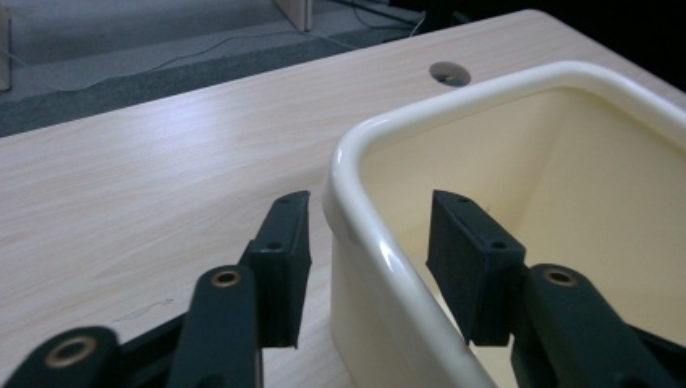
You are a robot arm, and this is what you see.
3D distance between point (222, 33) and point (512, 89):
170.9 centimeters
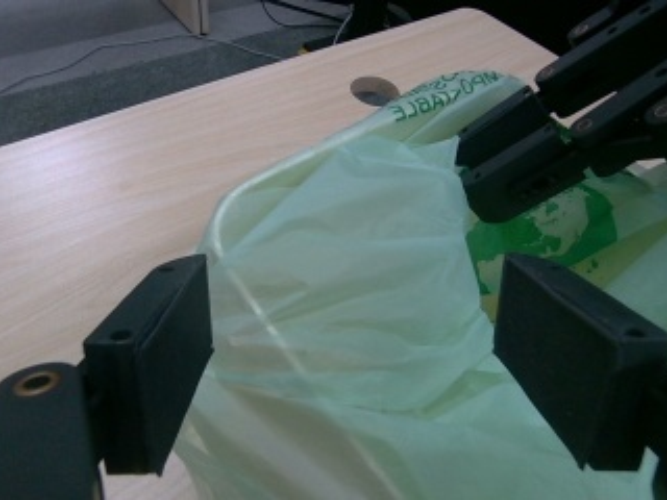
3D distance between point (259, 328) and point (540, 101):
14.0 centimeters
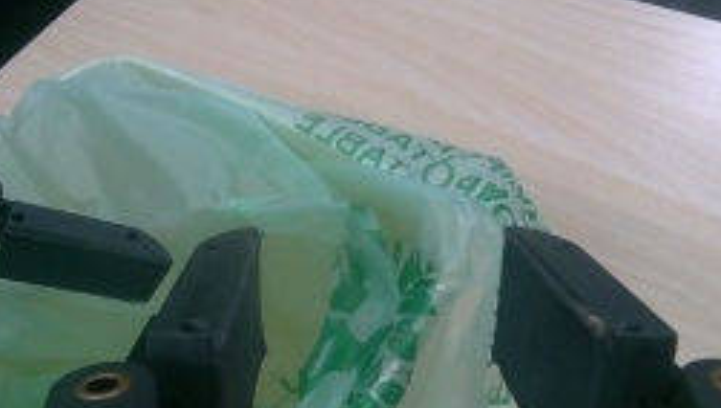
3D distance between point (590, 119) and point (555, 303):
27.8 centimeters
